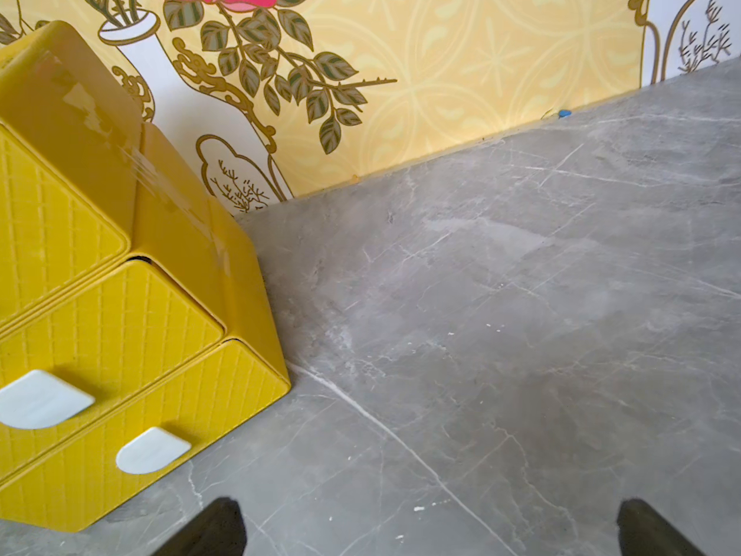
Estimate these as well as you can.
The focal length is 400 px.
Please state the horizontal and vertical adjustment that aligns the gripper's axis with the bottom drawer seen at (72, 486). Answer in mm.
left: 239 mm; down: 141 mm
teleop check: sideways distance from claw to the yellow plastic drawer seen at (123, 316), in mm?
left: 168 mm
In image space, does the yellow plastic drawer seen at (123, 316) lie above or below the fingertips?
above
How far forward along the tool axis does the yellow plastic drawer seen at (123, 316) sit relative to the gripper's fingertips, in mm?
129 mm
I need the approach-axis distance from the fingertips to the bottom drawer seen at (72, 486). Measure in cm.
12.2 cm
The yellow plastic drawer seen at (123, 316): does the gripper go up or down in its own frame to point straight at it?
down
